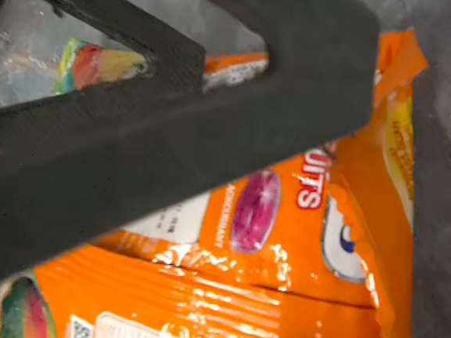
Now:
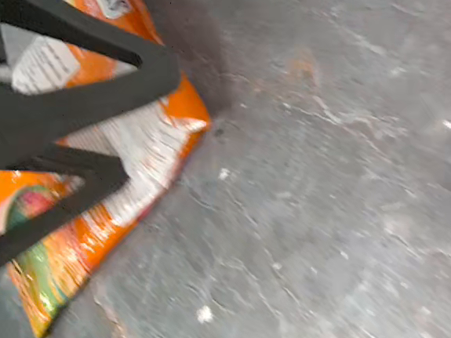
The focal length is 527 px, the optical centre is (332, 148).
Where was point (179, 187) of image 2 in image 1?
out of view
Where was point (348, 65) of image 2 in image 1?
out of view
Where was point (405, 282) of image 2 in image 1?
out of view
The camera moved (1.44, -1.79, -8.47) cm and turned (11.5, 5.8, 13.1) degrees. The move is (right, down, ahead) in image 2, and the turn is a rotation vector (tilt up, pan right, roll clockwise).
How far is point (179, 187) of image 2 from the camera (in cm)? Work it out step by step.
Same point in image 1: out of view, so can't triangulate
Estimated depth ≈ 25.8 cm
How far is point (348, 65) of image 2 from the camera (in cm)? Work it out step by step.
Same point in image 1: out of view, so can't triangulate
Estimated depth ≈ 22.5 cm
